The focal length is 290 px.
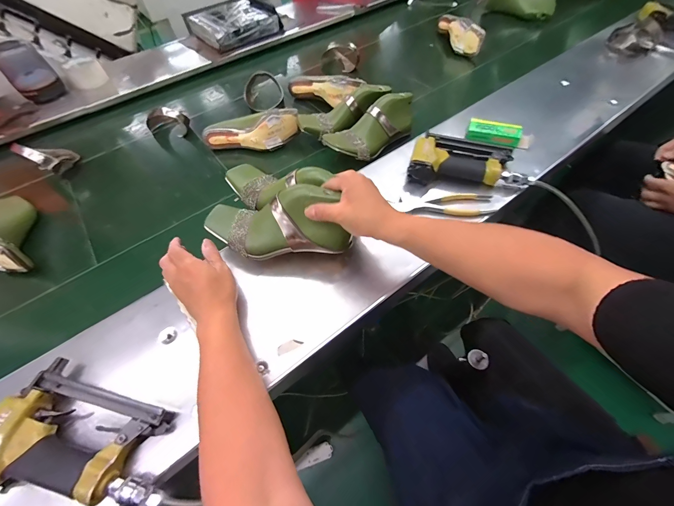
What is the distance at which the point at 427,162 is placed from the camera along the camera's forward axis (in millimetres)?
551

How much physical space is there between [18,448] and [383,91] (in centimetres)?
84.1

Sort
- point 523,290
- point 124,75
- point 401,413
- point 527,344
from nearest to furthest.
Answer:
point 523,290 < point 401,413 < point 527,344 < point 124,75

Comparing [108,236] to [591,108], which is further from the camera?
[591,108]

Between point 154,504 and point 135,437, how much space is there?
76 mm

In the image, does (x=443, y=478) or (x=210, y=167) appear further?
(x=210, y=167)

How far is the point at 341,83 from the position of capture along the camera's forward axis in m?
0.735

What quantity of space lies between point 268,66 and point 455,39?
2.239ft

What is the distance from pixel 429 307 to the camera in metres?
1.205

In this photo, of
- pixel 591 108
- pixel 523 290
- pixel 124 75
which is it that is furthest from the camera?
pixel 124 75

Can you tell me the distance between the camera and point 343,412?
92.6 cm

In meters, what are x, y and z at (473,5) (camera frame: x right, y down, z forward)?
(0.544, -0.984, 1.158)

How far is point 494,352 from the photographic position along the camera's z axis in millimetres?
610

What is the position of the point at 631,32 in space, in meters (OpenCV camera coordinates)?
(0.834, -0.622, 0.823)

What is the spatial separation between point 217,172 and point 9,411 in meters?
0.516

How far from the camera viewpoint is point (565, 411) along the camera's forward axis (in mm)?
503

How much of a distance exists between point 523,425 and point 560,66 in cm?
88.4

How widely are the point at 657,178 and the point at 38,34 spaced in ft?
6.126

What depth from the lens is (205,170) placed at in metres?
0.683

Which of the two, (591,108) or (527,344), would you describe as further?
(591,108)

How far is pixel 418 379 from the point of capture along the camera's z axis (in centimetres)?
62.4

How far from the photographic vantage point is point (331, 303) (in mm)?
543

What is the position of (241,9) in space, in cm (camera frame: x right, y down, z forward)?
(-33.4, -85.5, 102.1)
